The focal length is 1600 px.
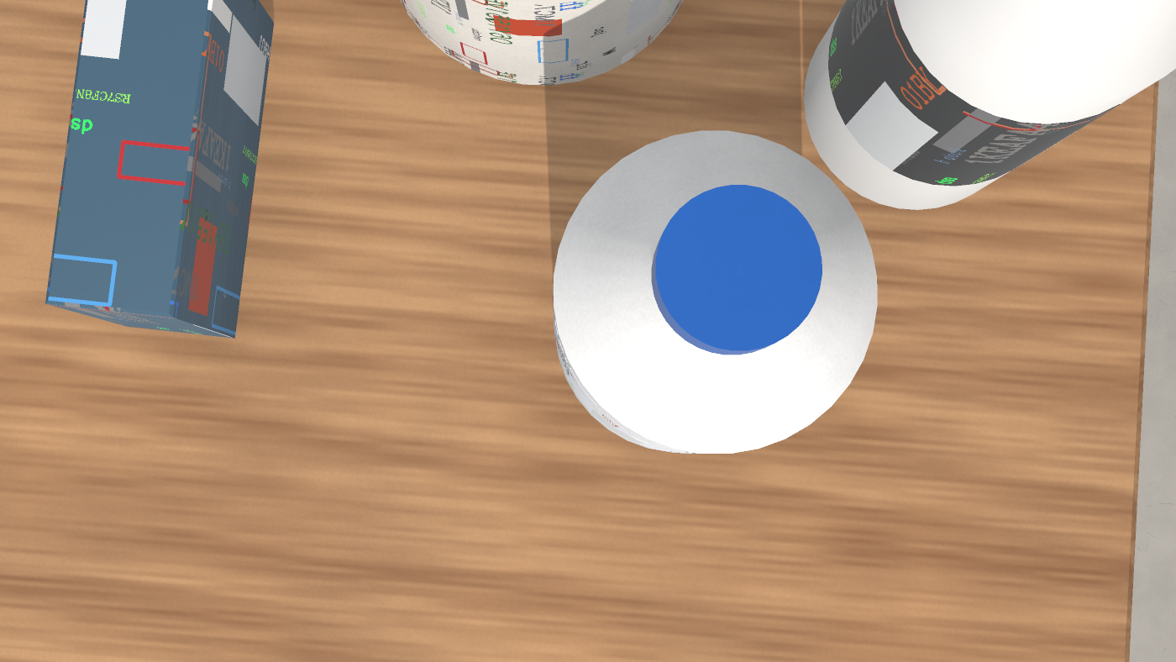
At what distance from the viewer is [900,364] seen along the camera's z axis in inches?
16.86

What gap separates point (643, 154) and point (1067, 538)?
17.7cm

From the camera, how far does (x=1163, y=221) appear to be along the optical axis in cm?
110.5

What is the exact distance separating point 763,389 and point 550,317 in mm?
124

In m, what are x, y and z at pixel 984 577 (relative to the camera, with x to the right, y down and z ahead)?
(0.105, 0.065, 0.424)

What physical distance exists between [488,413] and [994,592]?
0.467 feet

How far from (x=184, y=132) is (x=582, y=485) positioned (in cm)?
14.0

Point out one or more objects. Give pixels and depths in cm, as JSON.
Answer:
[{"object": "bottle", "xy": [712, 294], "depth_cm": 28.6}]

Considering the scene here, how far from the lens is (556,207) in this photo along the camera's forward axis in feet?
1.410

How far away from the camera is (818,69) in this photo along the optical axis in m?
0.409

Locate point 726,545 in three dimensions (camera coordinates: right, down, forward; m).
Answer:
(0.037, 0.057, 0.424)

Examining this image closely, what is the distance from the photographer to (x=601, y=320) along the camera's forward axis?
317 mm

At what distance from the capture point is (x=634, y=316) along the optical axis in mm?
309

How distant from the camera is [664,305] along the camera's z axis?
0.941 ft

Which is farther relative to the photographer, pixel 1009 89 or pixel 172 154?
pixel 172 154

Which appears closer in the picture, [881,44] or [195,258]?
[881,44]

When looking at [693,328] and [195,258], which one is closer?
[693,328]

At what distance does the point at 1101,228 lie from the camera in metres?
0.432
